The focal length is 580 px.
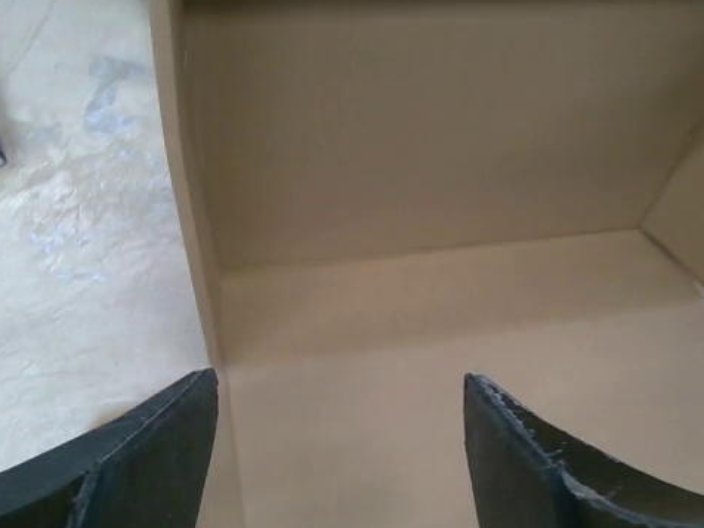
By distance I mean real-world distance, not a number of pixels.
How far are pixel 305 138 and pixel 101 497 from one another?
18.2cm

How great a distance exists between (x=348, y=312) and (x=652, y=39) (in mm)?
187

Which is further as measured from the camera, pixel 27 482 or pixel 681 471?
pixel 681 471

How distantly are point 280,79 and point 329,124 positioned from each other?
0.098ft

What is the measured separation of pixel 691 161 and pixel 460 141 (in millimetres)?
131

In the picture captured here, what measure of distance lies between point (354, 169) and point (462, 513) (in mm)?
169

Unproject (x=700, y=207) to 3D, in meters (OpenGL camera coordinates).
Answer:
(0.185, 0.030, -0.300)

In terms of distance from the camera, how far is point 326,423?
0.278 m

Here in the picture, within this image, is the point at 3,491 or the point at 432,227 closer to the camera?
the point at 3,491

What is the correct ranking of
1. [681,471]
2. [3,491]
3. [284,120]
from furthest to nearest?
[681,471] → [284,120] → [3,491]

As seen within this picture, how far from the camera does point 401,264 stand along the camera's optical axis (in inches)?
12.43

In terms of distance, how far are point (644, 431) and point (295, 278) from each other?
7.87 inches

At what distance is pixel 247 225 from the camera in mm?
276

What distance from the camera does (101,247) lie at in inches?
11.97

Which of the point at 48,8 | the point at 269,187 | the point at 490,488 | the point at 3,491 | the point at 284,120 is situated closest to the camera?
the point at 3,491

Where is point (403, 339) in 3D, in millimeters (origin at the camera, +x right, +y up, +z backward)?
(27, -39, -298)

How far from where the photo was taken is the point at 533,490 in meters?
0.089

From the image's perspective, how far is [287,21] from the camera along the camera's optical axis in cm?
20.7

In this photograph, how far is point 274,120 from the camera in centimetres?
23.4

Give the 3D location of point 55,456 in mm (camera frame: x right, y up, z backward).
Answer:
(-47, -30, -91)

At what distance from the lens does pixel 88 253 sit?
0.991 feet

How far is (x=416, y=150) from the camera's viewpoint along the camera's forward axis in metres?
0.263

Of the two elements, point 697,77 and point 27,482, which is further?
point 697,77
